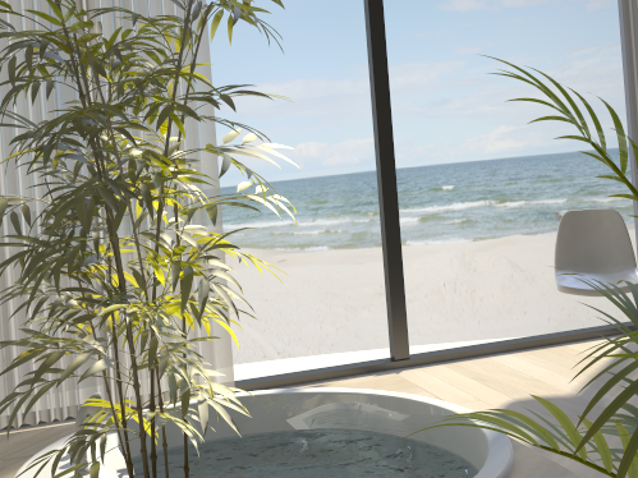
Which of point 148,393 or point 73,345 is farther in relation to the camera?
point 148,393

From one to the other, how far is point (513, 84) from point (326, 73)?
264 cm

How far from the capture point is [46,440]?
421 centimetres

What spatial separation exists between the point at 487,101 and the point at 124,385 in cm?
1172

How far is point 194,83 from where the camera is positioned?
489cm

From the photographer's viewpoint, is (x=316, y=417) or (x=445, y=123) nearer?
(x=316, y=417)

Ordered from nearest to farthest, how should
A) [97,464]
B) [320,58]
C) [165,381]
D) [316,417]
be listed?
[97,464] < [316,417] < [165,381] < [320,58]

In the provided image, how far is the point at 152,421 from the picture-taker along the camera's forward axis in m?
2.42

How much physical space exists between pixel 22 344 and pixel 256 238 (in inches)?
528

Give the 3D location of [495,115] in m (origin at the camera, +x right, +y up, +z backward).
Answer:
(2.48, 1.73, -15.89)

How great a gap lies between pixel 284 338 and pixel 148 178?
44.8ft

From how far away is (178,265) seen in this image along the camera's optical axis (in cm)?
220

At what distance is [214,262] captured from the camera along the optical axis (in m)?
2.25

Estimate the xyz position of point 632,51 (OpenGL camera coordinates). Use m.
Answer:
(1.54, 0.92, -5.51)

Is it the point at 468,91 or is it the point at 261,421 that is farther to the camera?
the point at 468,91

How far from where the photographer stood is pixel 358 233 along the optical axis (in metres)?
15.9

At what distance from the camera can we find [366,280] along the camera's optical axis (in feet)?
52.6

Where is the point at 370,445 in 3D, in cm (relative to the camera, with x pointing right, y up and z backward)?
(18, -74, -424)

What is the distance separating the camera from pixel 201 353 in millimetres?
5005

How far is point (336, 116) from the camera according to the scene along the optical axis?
1571cm

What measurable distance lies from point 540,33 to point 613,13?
105cm

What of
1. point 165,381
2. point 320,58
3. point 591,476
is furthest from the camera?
point 320,58

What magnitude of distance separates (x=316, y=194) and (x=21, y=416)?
11.2m
